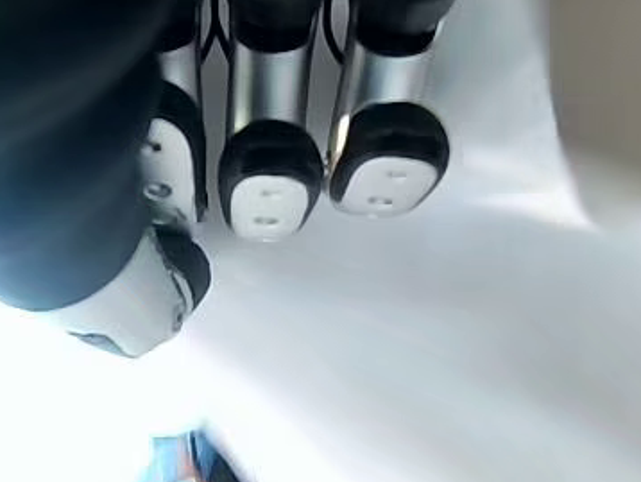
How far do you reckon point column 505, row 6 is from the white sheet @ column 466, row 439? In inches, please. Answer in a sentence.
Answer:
The real-world distance between point column 505, row 6 and the white sheet @ column 466, row 439 is approximately 5.6 inches.
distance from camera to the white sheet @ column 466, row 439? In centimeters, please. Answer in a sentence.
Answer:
The white sheet @ column 466, row 439 sits 19.9 centimeters from the camera.
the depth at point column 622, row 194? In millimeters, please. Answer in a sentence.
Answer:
The distance from the camera to point column 622, row 194 is 204 millimeters.
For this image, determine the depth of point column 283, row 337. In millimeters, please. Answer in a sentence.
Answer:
Point column 283, row 337 lies at roughly 180 millimeters from the camera.
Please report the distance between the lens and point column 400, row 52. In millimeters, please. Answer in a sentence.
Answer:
Point column 400, row 52 appears at a camera distance of 101 millimeters.
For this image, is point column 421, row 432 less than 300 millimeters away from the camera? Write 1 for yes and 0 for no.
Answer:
1
